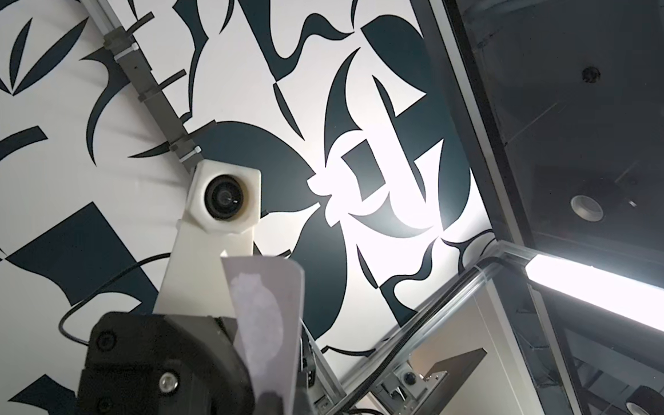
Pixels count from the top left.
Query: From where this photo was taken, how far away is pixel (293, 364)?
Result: Approximately 8.6 centimetres.
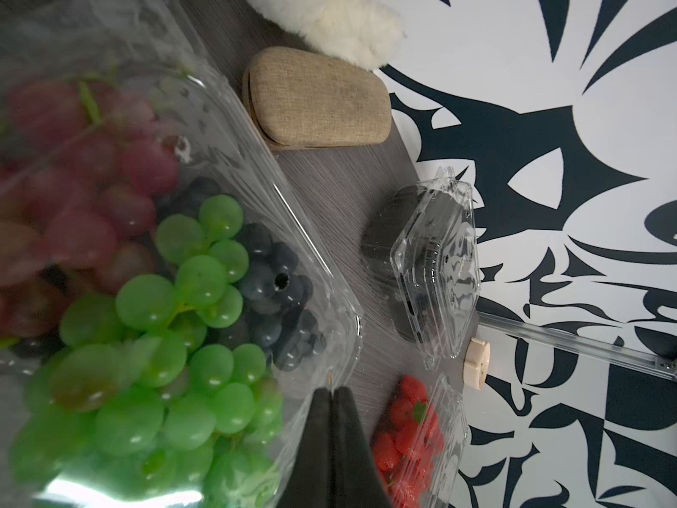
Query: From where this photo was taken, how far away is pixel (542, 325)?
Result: Approximately 83.1 centimetres.
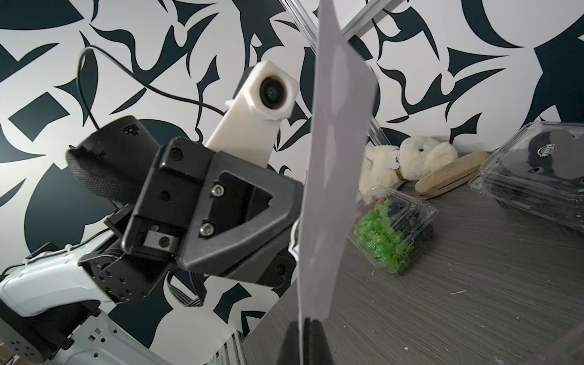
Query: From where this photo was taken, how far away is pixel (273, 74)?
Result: Approximately 17.9 centimetres.
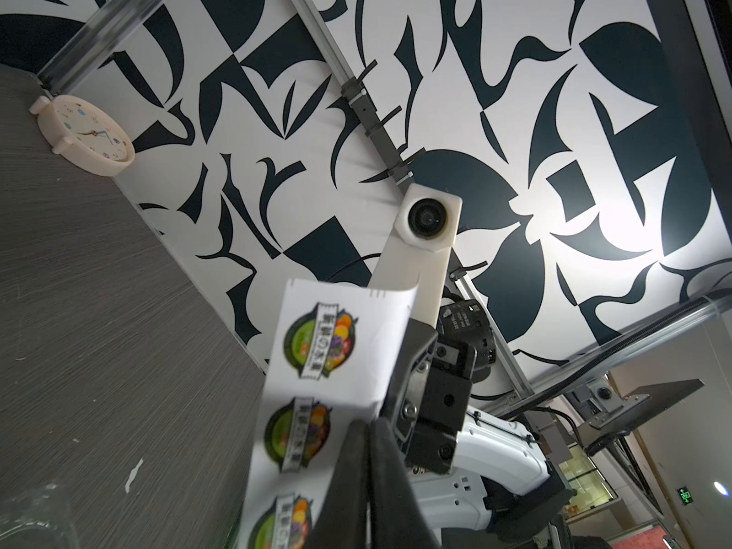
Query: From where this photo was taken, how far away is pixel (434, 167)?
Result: Approximately 57.7 centimetres.
